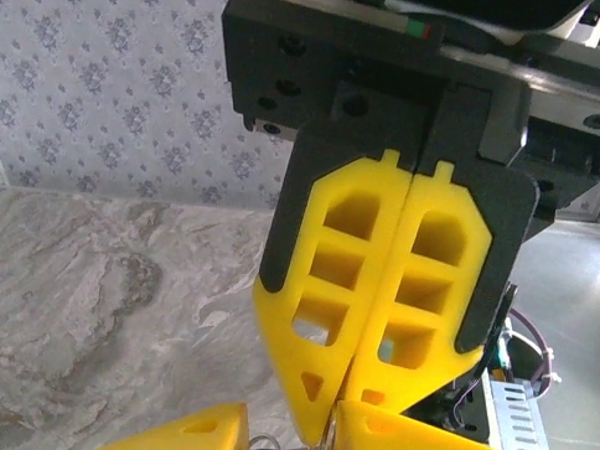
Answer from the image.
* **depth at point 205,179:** 32.0 inches
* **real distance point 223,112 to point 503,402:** 21.3 inches
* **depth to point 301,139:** 4.1 inches
